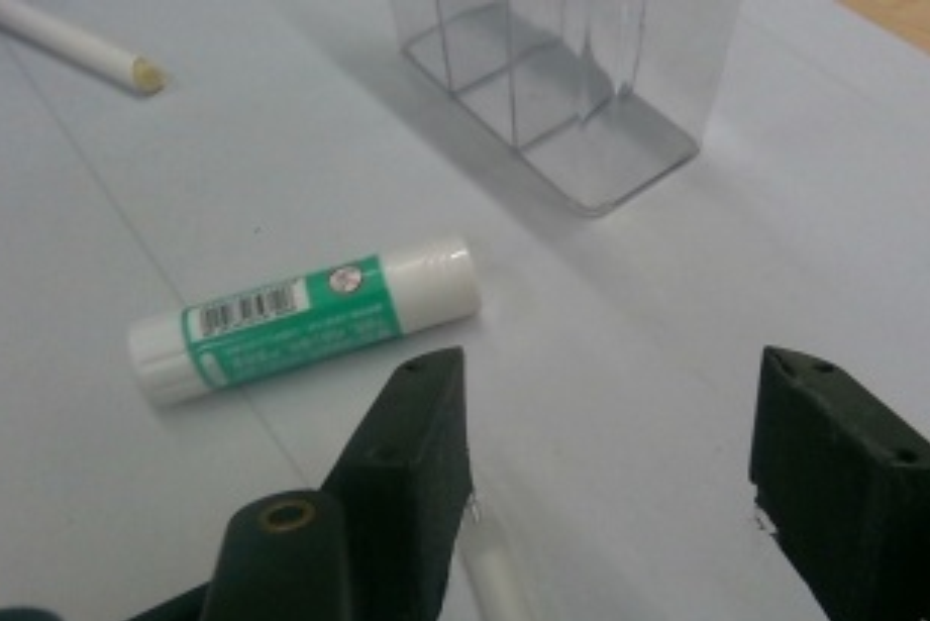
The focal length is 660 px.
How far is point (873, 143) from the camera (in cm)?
25.2
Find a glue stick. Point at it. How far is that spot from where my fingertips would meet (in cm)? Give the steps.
Where the fingertips would meet: pixel (604, 413), depth ≈ 11.2 cm
Glue stick: pixel (243, 337), depth ≈ 18.0 cm
Forward = object depth − fingertip depth = 18.0 − 11.2 = 6.8 cm
Right of the fingertips ≈ -9.4 cm
Down from the fingertips ≈ -1.6 cm
Total distance = √(forward² + right² + down²) = √(6.8² + (-9.4)² + (-1.6)²) = 11.7 cm
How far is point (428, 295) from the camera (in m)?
0.192
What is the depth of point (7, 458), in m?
0.187
